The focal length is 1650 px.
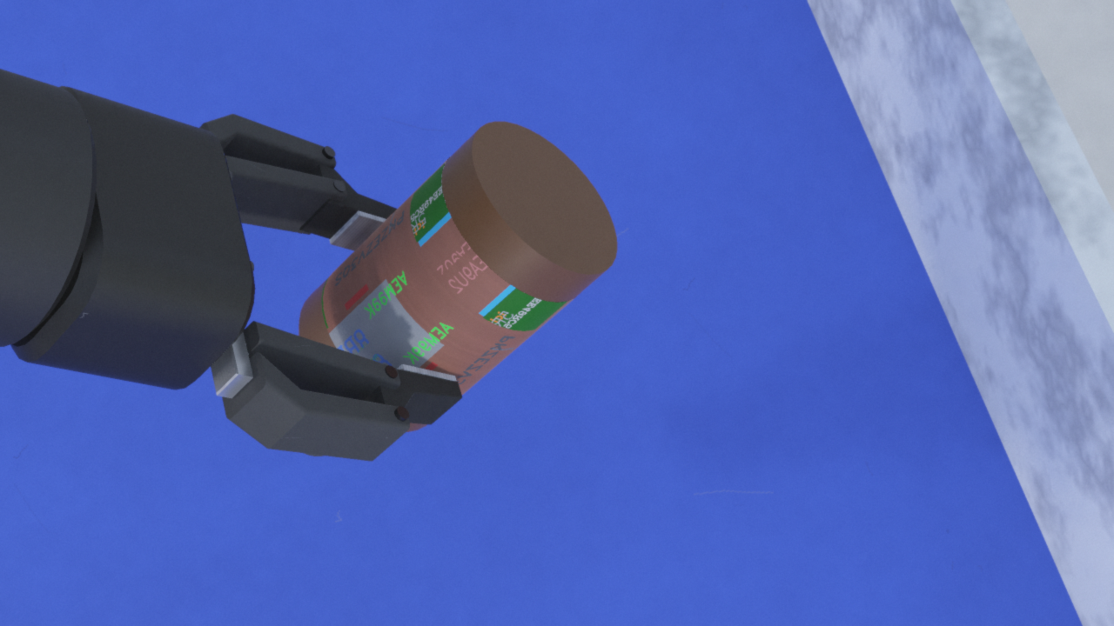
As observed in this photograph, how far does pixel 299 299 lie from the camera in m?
0.715

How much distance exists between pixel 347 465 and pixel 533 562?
0.087 meters

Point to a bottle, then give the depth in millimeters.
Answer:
[469,261], 501 millimeters

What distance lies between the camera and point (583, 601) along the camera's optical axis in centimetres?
65.3

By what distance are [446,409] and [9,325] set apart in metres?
0.148

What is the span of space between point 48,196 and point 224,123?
110 millimetres

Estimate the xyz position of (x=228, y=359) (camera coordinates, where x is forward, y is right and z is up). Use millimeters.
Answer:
(471, -94, -13)

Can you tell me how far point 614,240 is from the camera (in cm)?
53.0

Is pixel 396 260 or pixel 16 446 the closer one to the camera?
pixel 396 260

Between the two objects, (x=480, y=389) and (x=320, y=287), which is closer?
(x=320, y=287)

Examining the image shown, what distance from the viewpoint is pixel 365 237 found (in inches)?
21.98

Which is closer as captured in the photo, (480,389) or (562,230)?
(562,230)

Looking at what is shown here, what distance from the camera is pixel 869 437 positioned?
68.6cm

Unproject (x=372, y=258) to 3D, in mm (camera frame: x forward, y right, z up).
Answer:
(526, -59, 17)

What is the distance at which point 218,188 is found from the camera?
47.7 centimetres

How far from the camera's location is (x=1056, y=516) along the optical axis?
648 millimetres

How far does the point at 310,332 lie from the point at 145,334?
0.320ft

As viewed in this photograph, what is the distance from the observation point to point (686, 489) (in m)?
0.675
